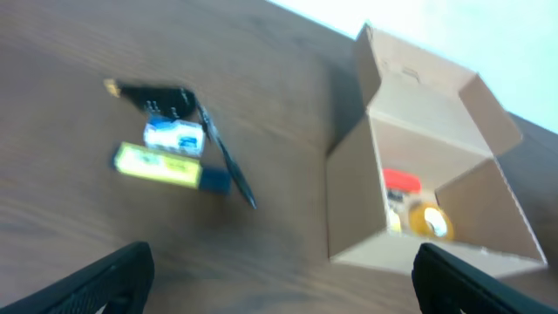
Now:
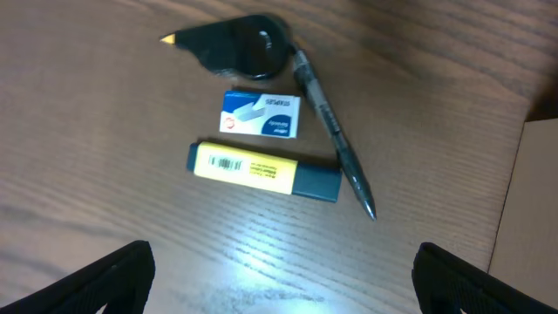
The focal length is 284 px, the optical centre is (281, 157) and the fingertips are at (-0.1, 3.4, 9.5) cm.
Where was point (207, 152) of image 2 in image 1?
[132, 150]
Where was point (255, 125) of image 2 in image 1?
[172, 136]
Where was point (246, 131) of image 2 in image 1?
[164, 141]
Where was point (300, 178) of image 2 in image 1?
[203, 176]
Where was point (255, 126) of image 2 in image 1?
[171, 137]
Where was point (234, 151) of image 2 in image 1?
[154, 151]
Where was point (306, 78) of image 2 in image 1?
[207, 120]
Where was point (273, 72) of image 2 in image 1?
[186, 112]
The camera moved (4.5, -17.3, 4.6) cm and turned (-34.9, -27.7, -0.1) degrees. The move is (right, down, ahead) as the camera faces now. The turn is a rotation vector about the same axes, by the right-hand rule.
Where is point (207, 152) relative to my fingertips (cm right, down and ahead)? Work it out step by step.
Same point in image 1: (132, 150)
Lens distortion: small
Without the rotation = (132, 150) rotated by (34.9, 27.7, 0.1) degrees = (271, -40)
Disparity in y = -40 - 152 = -192 px
Pixels from centre = -40 - 157 = -197 px
Depth = (focal length * move down - pixels from centre * move ahead) / disparity = (284 * (-17.3) - (-197) * 4.6) / (-192) = (-4913.2 - (-906.2)) / (-192) = -4007 / (-192) = 20.9 cm
Right of the camera = (x - centre x) * depth / focal length = (207 - 281) * 20.9 / 284 = -5.4 cm
Down from the camera = (y - centre y) * depth / focal length = (152 - 157) * 20.9 / 284 = -0.4 cm
From the fingertips = (right, down, depth) - fingertips = (-5.4, -0.4, 20.9) - (-0.1, 3.4, 9.5) = (-5.3, -3.8, 11.4) cm
Between the fingers? no
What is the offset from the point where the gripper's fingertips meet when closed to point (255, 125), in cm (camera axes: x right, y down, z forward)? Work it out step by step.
Same point in image 1: (172, 136)
Lens distortion: small
Without the rotation = (172, 136) rotated by (34.9, 27.7, 0.1) degrees = (310, -68)
Disparity in y = -68 - 125 = -193 px
Pixels from centre = -68 - 157 = -225 px
Depth = (focal length * move down - pixels from centre * move ahead) / disparity = (284 * (-17.3) - (-225) * 4.6) / (-193) = (-4913.2 - (-1035)) / (-193) = -3878.2 / (-193) = 20.1 cm
Right of the camera = (x - centre x) * depth / focal length = (255 - 281) * 20.1 / 284 = -1.8 cm
Down from the camera = (y - centre y) * depth / focal length = (125 - 157) * 20.1 / 284 = -2.3 cm
From the fingertips = (right, down, depth) - fingertips = (-1.8, -2.3, 20.1) - (-0.1, 3.4, 9.5) = (-1.7, -5.7, 10.6) cm
Between the fingers? no
